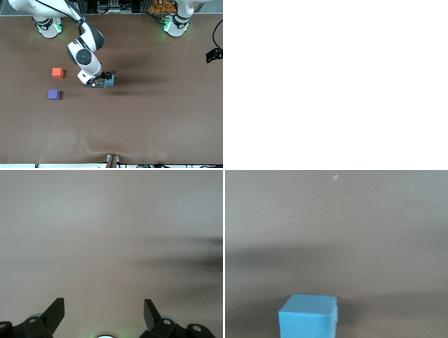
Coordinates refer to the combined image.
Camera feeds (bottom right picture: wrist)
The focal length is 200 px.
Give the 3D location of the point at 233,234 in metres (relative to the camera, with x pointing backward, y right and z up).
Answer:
(-0.264, -0.134, 0.025)

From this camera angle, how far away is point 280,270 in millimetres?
270

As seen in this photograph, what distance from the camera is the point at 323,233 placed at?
10.15 inches

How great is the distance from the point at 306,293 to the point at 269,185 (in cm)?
14.4

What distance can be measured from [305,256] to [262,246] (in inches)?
2.30

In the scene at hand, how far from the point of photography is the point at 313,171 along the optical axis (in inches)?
9.78

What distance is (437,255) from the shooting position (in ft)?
0.818

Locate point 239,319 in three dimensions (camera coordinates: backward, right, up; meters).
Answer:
(-0.281, -0.139, -0.094)

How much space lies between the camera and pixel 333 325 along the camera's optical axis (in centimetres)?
23.0

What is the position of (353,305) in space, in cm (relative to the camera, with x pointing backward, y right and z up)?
(-26.8, 2.2, -6.9)

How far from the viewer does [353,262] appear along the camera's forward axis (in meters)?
0.260

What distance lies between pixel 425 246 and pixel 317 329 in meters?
0.161

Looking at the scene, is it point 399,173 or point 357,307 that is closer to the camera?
point 399,173

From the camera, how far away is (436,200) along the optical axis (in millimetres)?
241

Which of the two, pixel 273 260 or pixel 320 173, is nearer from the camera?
pixel 320 173

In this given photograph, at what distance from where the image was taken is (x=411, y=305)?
0.262 meters

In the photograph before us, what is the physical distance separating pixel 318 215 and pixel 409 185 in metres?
0.111

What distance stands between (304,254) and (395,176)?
143 millimetres

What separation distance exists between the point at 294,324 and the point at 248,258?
11.5cm

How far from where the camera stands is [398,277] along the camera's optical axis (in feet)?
0.846
